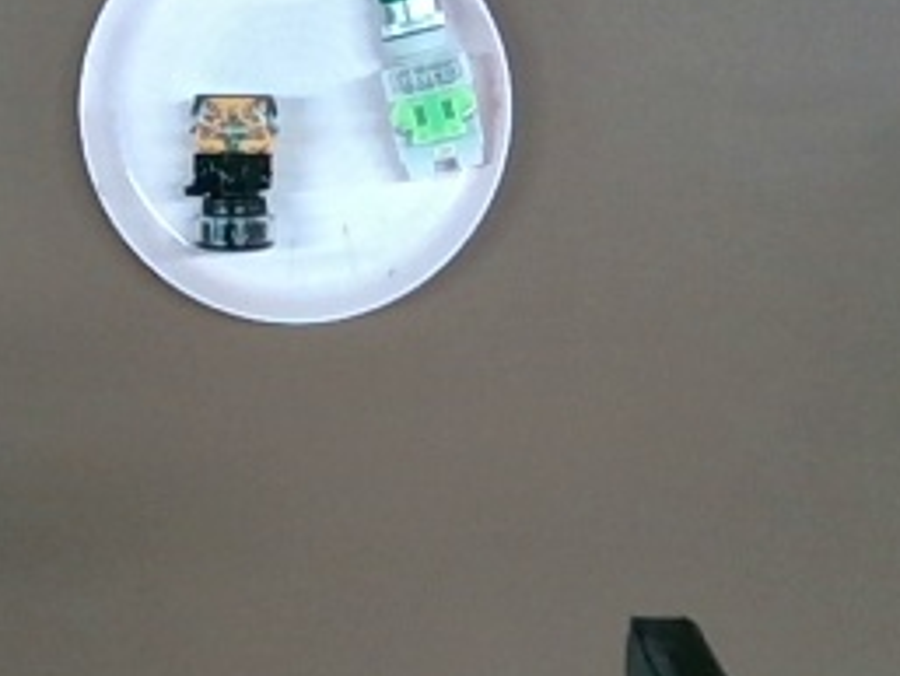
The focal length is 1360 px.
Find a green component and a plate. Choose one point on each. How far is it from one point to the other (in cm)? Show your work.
Green component: pixel (435, 117), depth: about 56.6 cm
Plate: pixel (250, 1), depth: about 59.2 cm
Gap in the image plane: about 9.3 cm
Depth gap = 59.2 - 56.6 = 2.6 cm
Straight-line distance = sqrt(gap in the image plane^2 + depth gap^2) = sqrt(9.3^2 + 2.6^2) = 9.7 cm
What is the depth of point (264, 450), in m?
0.610
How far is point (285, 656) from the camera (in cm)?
61.7
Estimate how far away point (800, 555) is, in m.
0.608
